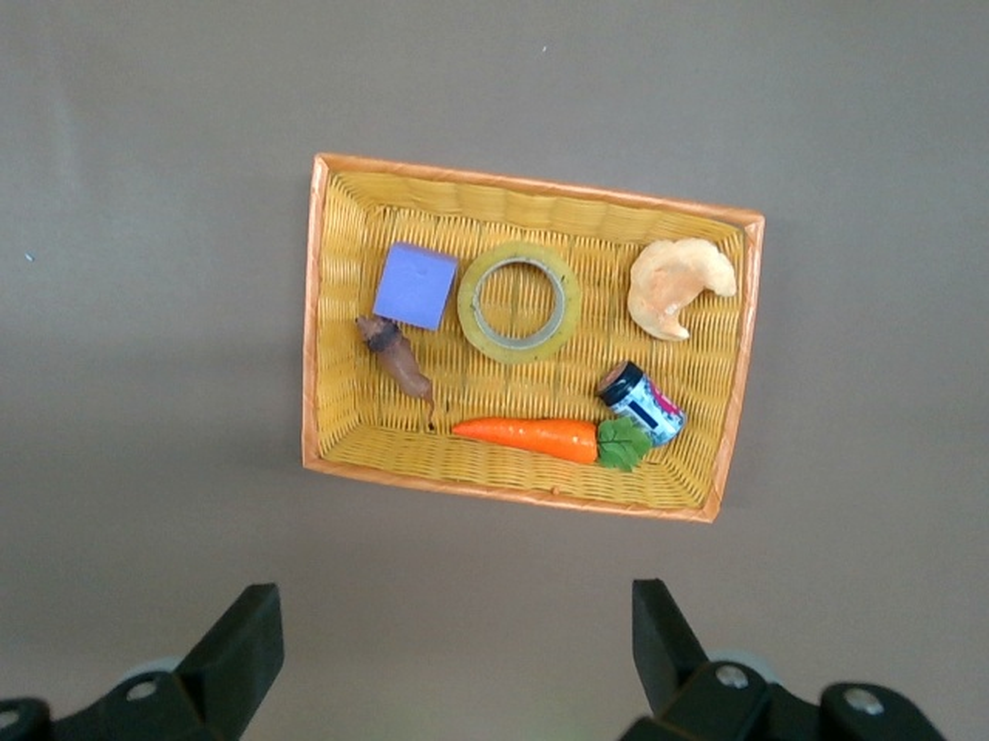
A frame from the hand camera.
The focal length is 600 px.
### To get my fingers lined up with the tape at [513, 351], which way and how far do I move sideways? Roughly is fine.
right: 29 mm

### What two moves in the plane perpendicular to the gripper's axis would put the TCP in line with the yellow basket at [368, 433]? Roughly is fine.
left: 113 mm; down: 49 mm

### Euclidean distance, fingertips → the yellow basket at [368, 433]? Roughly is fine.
444 mm

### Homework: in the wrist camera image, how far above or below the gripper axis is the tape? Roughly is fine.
up: 34 mm

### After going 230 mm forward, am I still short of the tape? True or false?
true

